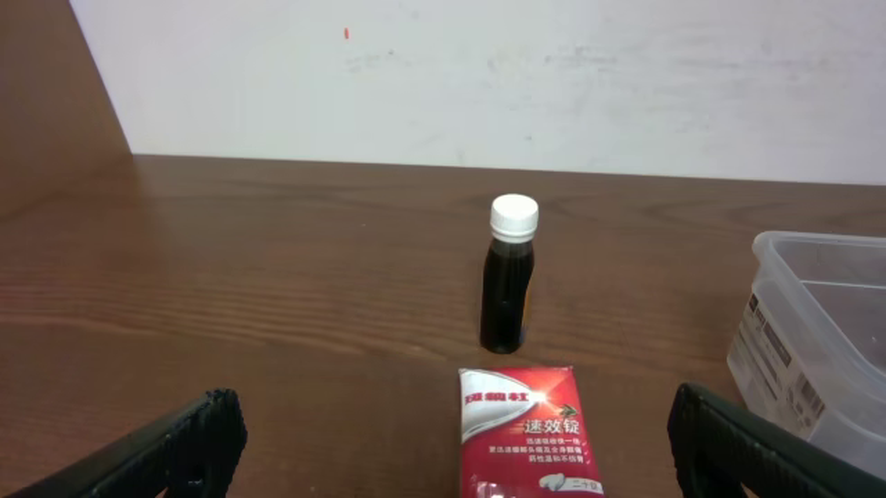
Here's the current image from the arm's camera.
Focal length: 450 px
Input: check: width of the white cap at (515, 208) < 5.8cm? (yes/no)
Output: Yes.
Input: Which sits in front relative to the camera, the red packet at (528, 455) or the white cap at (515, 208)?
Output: The red packet.
